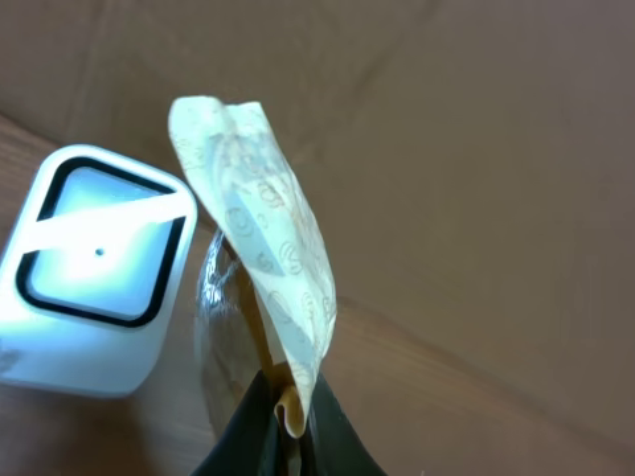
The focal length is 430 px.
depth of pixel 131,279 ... 23.2 centimetres
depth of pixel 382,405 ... 38.4 centimetres
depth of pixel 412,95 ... 25.1 centimetres
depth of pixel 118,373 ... 24.0 centimetres
